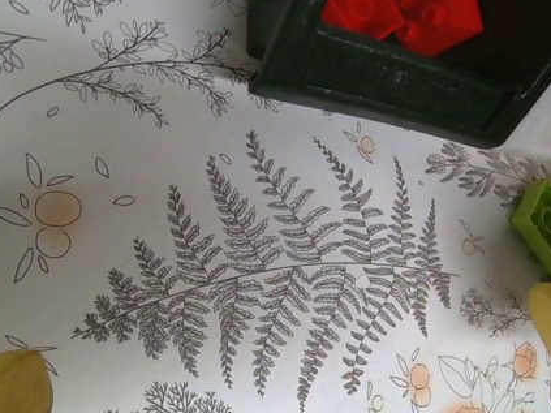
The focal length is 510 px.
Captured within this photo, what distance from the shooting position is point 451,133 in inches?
7.93

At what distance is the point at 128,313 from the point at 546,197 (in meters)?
0.22

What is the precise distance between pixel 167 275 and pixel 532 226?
0.18 meters

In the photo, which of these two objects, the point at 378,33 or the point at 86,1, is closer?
the point at 86,1

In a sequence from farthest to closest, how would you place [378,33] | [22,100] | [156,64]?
1. [378,33]
2. [156,64]
3. [22,100]

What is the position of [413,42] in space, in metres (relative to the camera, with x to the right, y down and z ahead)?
(0.062, -0.073, 0.221)

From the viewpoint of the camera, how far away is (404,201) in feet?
0.73

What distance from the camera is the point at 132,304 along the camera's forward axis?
15.9 cm

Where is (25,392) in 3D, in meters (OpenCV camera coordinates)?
(-0.043, 0.032, 0.090)

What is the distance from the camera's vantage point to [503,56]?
206mm

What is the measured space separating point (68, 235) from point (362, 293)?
113 mm

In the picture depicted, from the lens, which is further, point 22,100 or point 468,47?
point 468,47

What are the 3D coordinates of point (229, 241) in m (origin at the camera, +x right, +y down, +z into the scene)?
(-0.016, 0.012, 0.178)

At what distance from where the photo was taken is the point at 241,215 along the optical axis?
0.18 metres

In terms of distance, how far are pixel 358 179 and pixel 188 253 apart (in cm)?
8.1

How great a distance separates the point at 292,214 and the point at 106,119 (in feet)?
0.24

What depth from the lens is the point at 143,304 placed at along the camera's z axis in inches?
6.33

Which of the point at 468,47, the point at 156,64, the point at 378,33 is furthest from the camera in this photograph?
the point at 468,47

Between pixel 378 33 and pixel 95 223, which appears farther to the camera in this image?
pixel 378 33

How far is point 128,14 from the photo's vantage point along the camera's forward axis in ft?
0.56

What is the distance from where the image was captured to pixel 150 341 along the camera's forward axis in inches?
6.31

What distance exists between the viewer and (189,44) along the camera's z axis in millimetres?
181

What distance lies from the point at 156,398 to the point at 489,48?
18.8cm
